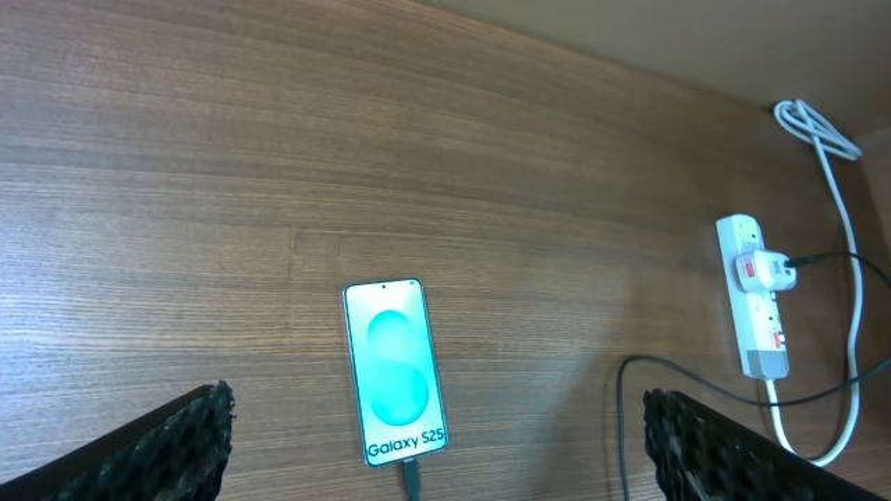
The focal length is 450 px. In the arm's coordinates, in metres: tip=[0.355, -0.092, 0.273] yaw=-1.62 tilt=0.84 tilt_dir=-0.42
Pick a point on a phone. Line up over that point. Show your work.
Phone: at (404, 429)
Spot straight below the gripper: (305, 401)
Gap right in the image ≈ 0.078 m
Gap up in the image ≈ -0.020 m
Image right, in the arm's axes = (cos(yaw), sin(yaw)) = (cos(-1.62), sin(-1.62)) = (-0.049, -0.999)
Image up, in the arm's axes = (-sin(yaw), cos(yaw)) = (0.999, -0.049)
Move = gap right × image right + gap up × image up = 0.078 × (-0.049, -0.999) + (-0.020) × (0.999, -0.049) = (-0.024, -0.077) m
Target = tip + move = (0.355, -0.092) + (-0.024, -0.077) = (0.331, -0.169) m
Distance to move = √((-0.024)² + (-0.077)²) = 0.081 m
Already lined up (within 0.02 m)? 0.081 ≥ 0.02, so no
